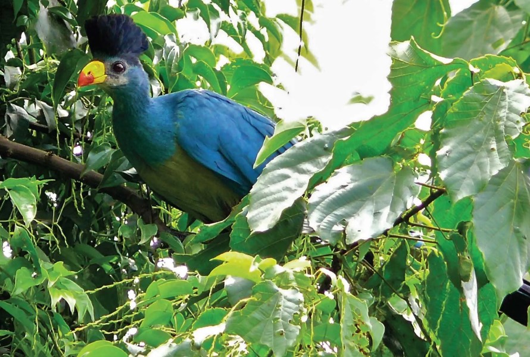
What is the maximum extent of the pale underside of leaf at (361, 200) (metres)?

0.17 metres

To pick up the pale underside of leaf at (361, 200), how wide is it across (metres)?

0.11 metres

